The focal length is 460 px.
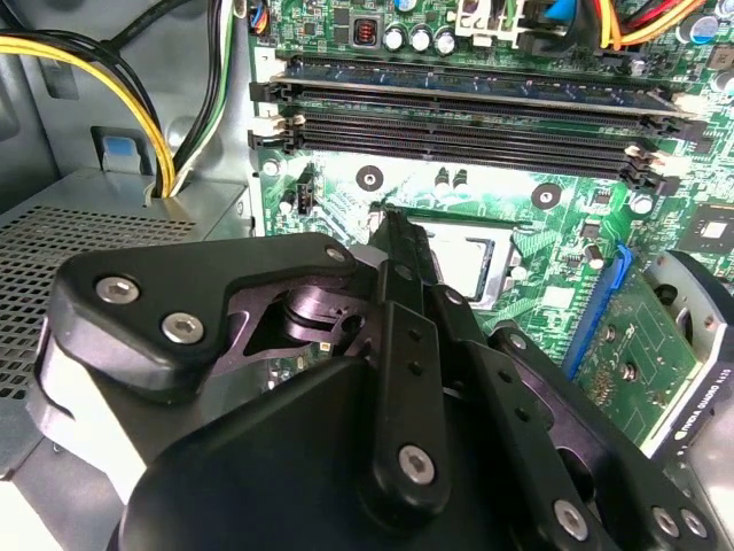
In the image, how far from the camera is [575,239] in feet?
0.659

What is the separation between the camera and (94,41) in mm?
140

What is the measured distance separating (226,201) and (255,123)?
0.144ft

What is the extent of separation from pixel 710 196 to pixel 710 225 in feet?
0.043

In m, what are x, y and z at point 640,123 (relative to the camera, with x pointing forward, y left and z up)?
(0.164, -0.100, 0.055)

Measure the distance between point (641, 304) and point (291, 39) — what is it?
0.169 metres

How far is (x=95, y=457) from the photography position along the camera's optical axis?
70 mm

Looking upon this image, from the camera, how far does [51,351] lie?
71 millimetres

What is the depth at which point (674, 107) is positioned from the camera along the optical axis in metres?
0.143

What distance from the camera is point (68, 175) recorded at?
225 millimetres

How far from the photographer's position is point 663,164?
0.529ft

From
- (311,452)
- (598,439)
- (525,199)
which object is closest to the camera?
(311,452)

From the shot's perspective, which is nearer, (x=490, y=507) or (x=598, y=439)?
(x=490, y=507)

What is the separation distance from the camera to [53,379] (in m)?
0.073

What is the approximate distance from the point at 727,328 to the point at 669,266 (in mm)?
36

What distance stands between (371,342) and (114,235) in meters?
0.129

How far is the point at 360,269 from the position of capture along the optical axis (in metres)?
0.126

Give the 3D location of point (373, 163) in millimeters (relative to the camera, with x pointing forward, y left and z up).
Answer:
(193, -3, 47)

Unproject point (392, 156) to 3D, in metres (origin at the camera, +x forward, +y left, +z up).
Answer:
(0.186, -0.011, 0.048)

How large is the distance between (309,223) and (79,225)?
0.094m

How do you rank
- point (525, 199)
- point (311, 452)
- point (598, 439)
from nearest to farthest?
point (311, 452) < point (598, 439) < point (525, 199)

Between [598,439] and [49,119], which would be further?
[49,119]

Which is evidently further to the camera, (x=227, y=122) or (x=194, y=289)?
(x=227, y=122)
